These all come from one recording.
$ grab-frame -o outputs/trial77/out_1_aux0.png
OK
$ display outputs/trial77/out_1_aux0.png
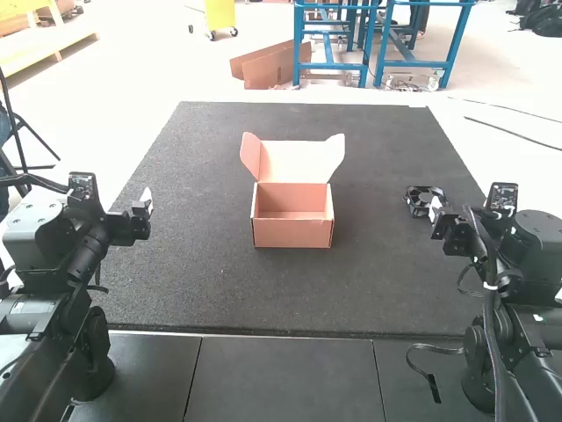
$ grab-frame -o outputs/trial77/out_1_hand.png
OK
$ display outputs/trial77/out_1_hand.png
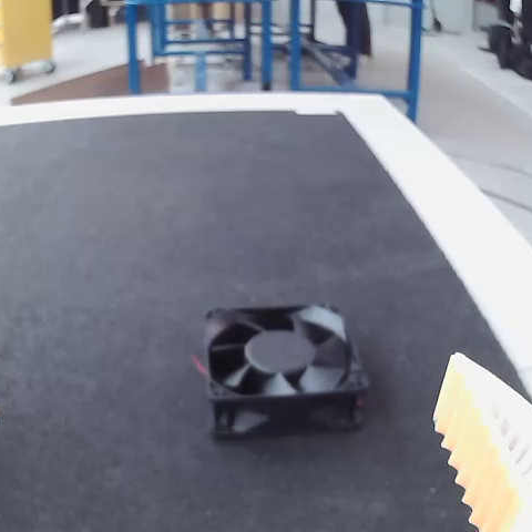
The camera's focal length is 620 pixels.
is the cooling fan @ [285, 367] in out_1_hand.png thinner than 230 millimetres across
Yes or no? yes
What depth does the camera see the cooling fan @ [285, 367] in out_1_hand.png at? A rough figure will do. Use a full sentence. Seen from the camera, the cooling fan @ [285, 367] in out_1_hand.png lies at a depth of 360 millimetres.
